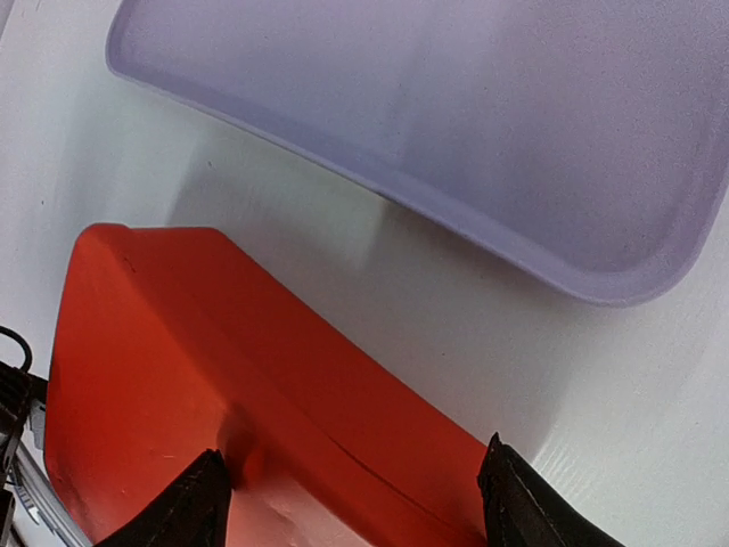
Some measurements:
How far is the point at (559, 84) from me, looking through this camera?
It's roughly 0.107 m from the lens.
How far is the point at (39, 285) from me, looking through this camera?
It's roughly 0.253 m from the lens.
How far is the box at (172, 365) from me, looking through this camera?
It's roughly 0.097 m from the lens.
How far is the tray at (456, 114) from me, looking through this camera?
It's roughly 0.122 m from the lens.
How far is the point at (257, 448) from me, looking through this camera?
It's roughly 0.086 m from the lens.
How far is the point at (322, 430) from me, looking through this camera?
It's roughly 0.095 m from the lens.
